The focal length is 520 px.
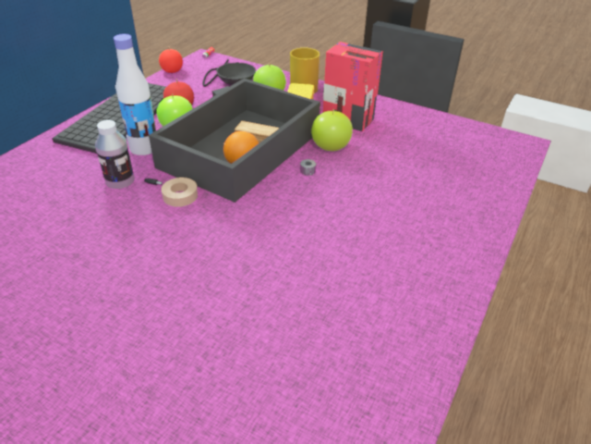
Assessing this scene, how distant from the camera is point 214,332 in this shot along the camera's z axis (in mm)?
730

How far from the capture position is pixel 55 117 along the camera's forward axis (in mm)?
1456

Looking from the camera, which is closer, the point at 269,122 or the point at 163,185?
the point at 163,185

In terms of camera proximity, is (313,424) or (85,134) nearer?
(313,424)

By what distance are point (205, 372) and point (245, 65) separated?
89.9cm

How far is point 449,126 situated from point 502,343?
31.69 inches

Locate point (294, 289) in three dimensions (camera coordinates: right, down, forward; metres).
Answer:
(-0.002, 0.102, 0.795)

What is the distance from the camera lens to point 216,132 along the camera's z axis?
1138mm

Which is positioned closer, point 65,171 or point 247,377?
point 247,377

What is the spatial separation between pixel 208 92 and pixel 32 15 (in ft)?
1.565

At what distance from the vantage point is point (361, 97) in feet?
3.632

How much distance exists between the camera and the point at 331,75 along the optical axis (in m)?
1.113

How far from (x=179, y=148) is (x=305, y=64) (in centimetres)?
43.3

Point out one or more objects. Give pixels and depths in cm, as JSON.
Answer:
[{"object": "bowl", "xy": [235, 72], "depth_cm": 135.7}, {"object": "bottle", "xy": [134, 98], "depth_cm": 99.2}, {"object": "box", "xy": [352, 82], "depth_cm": 109.8}]

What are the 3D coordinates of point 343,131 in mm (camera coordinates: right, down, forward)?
(97, -180, 1046)

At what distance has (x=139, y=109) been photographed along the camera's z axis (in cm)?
100.9

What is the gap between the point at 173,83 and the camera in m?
1.182

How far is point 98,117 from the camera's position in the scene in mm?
1155
